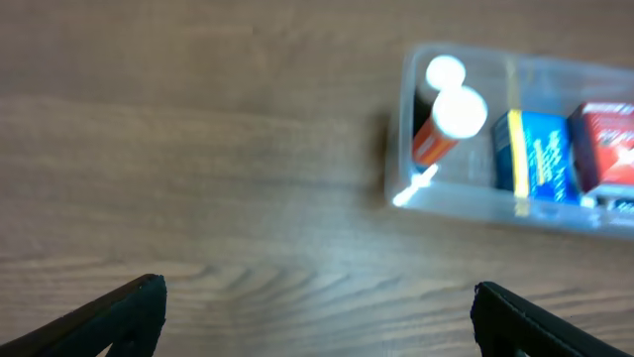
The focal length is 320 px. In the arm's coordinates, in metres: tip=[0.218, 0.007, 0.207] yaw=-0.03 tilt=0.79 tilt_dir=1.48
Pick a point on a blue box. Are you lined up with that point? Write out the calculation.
Blue box: at (531, 139)
Going straight down, the gripper lands at: (302, 291)
Gap right in the picture ≈ 0.226 m
Gap up in the picture ≈ 0.148 m
Picture right, in the arm's axes = (cos(yaw), sin(yaw)) = (cos(-0.03), sin(-0.03)) = (1.000, -0.030)
Picture up, in the arm's axes = (-sin(yaw), cos(yaw)) = (0.030, 1.000)
Move = gap right * picture right + gap up * picture up = 0.226 * (1.000, -0.030) + 0.148 * (0.030, 1.000) = (0.230, 0.141) m
New position = tip + move = (0.218, 0.007) + (0.230, 0.141) = (0.448, 0.148) m
Length of the move = sqrt(0.230^2 + 0.141^2) = 0.270 m
Lined up (within 0.02 m)? 0.270 >= 0.02, so no
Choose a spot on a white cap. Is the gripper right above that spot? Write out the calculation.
White cap: at (459, 109)
Going straight down, the gripper lands at: (302, 291)
Gap right in the picture ≈ 0.096 m
Gap up in the picture ≈ 0.113 m
Picture right, in the arm's axes = (cos(yaw), sin(yaw)) = (cos(-0.03), sin(-0.03)) = (1.000, -0.030)
Picture up, in the arm's axes = (-sin(yaw), cos(yaw)) = (0.030, 1.000)
Move = gap right * picture right + gap up * picture up = 0.096 * (1.000, -0.030) + 0.113 * (0.030, 1.000) = (0.099, 0.110) m
New position = tip + move = (0.218, 0.007) + (0.099, 0.110) = (0.317, 0.117) m
Length of the move = sqrt(0.099^2 + 0.110^2) = 0.148 m
Lined up (within 0.02 m)? 0.148 >= 0.02, so no
